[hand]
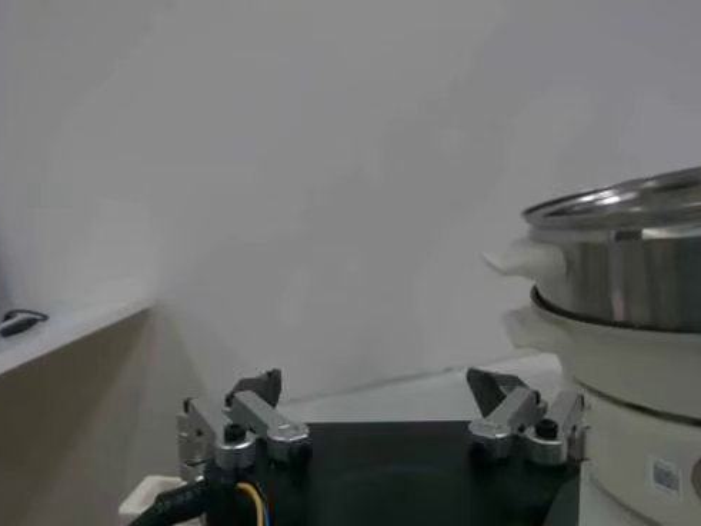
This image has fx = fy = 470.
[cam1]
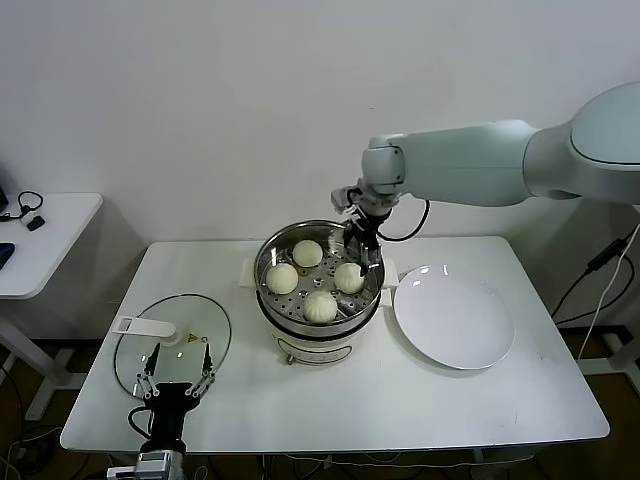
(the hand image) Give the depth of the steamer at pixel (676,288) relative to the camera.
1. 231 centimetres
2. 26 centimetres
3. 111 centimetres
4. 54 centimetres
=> 2
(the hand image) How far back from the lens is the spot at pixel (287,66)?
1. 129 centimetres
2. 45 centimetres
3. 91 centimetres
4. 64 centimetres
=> 4
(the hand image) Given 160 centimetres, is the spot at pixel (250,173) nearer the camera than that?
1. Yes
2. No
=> 1
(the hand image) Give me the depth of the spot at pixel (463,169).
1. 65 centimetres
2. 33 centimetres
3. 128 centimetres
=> 1
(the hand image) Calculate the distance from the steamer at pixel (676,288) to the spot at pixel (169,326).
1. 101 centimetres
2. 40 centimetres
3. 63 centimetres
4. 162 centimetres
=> 3
